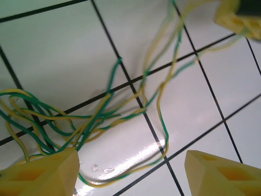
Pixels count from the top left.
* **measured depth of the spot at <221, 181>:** 6.0 centimeters.
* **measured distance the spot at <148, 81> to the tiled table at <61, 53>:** 9.6 centimeters.
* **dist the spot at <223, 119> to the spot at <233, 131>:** 2.5 centimeters.
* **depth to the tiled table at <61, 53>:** 15.9 centimeters.
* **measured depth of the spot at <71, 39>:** 16.3 centimeters.
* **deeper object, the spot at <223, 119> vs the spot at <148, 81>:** The spot at <223, 119>.
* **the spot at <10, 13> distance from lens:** 14.7 centimeters.
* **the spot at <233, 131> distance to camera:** 22.2 centimeters.
